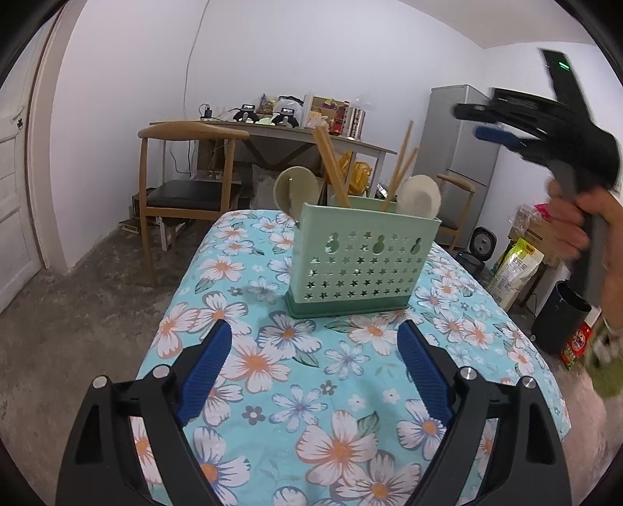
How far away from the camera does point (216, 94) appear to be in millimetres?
1766

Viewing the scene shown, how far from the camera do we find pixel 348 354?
241 mm

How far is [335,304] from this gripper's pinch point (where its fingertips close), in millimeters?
169

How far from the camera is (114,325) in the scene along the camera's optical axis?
2.207 feet

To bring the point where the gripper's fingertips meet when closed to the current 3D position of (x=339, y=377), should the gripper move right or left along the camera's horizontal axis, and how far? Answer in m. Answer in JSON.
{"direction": "right", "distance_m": 0.028}

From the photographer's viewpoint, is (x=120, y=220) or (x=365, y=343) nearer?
(x=365, y=343)

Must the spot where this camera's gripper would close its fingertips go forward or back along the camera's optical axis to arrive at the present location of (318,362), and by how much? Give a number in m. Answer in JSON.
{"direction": "forward", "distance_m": 0.098}

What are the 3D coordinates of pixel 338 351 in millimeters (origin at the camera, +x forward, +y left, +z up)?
(243, -29, -96)

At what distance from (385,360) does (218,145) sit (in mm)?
1845

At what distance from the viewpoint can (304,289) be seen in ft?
0.900

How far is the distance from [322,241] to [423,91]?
8.808 feet

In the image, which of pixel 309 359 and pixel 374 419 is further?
pixel 309 359

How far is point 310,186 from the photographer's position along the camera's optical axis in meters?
0.279

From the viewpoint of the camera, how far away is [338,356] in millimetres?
238

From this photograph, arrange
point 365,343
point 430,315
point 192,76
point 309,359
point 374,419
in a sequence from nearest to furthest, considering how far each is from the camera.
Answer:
point 374,419 → point 309,359 → point 365,343 → point 430,315 → point 192,76

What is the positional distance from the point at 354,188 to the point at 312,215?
6.099 ft

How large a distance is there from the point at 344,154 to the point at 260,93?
1.018 m

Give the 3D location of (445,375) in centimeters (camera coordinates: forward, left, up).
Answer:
(7.2, -5.0, -4.2)

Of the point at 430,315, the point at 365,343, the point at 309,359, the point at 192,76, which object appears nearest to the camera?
the point at 309,359

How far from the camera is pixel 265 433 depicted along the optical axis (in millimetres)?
152

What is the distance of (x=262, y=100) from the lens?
160.1cm

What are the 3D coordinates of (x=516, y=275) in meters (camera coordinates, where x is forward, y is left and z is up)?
(1.186, -1.400, -0.091)

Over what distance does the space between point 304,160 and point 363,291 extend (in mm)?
1883

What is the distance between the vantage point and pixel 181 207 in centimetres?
79.4

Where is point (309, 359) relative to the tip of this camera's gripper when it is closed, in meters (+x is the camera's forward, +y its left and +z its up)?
(0.099, 0.002, -0.063)

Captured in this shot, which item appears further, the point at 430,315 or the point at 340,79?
the point at 340,79

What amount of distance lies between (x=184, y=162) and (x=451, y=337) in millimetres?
1858
